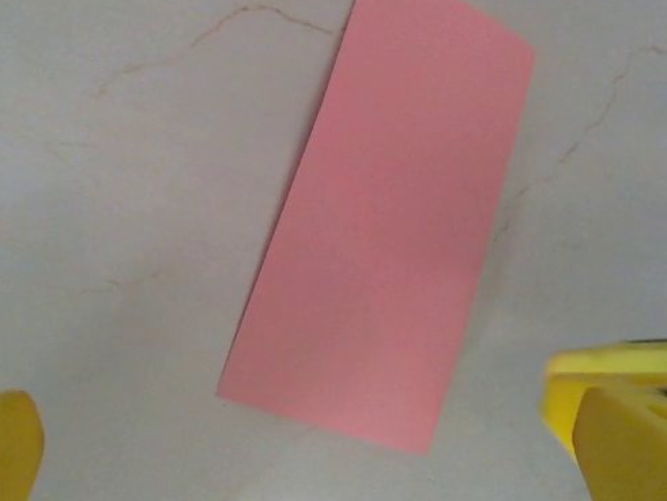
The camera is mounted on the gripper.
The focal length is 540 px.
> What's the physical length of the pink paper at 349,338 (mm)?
199
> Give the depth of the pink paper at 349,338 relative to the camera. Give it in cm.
22.1
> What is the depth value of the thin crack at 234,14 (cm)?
20.1
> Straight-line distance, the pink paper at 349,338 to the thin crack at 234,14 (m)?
0.136
